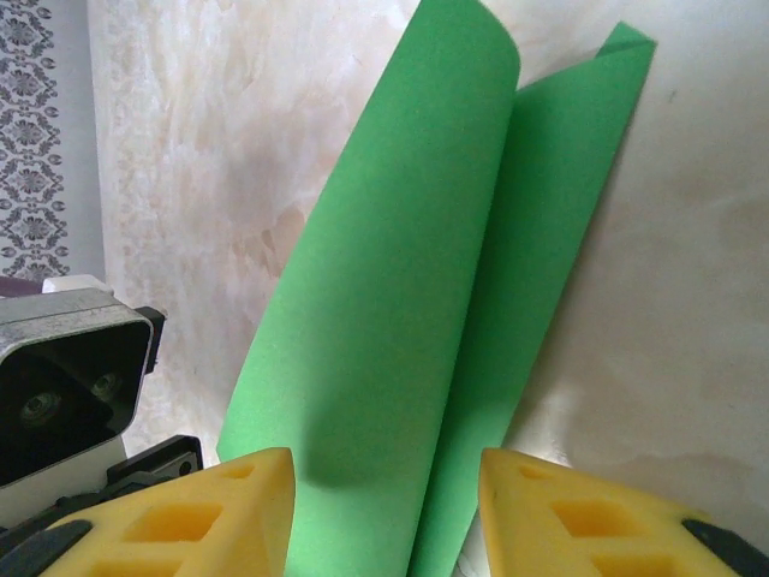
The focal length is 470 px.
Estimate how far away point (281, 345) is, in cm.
9.0
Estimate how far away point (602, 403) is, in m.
0.088
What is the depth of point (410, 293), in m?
0.083
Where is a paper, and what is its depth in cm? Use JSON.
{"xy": [393, 319], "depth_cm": 8.4}
